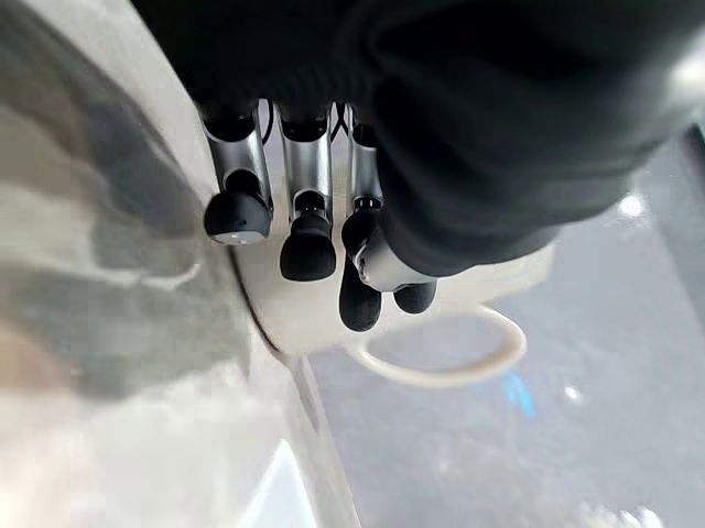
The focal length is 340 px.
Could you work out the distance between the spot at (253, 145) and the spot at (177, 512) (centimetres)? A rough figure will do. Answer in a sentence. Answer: In the real scene, the spot at (253, 145) and the spot at (177, 512) are separated by 11 centimetres, point to point.
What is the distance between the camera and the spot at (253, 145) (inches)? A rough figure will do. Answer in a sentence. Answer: The distance from the camera to the spot at (253, 145) is 5 inches.
